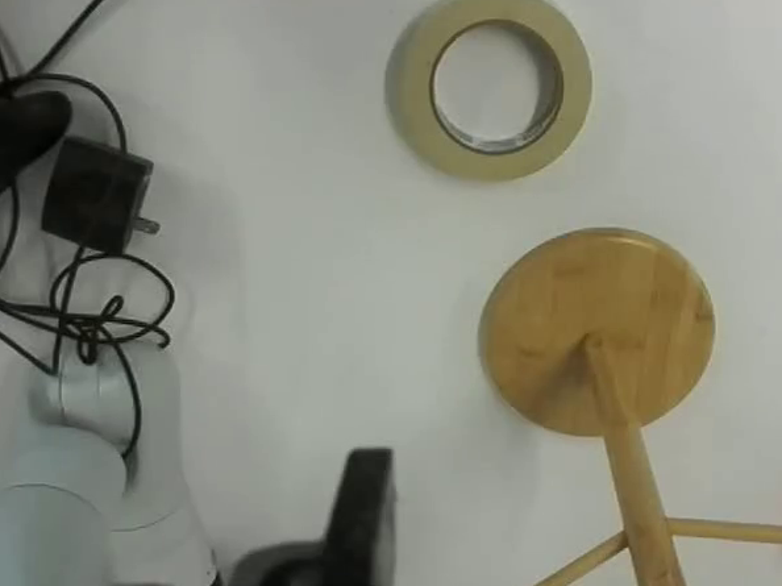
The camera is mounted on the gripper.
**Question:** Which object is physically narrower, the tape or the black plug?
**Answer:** The black plug

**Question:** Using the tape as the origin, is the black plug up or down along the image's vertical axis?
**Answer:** Down

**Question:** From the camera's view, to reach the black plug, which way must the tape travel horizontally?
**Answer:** Left

